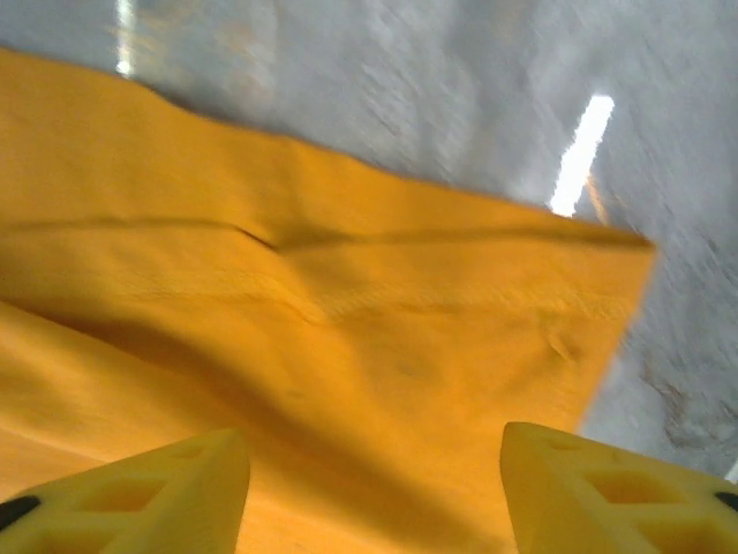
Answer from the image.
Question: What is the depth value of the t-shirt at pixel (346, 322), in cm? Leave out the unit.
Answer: 14.1

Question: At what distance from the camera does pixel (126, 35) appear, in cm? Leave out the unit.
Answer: 11.4

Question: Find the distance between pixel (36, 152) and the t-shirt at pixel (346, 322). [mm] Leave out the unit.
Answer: 101

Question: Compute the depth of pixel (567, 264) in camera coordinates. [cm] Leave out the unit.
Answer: 12.9

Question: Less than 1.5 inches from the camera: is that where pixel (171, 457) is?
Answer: no

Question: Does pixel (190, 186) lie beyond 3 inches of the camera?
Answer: yes

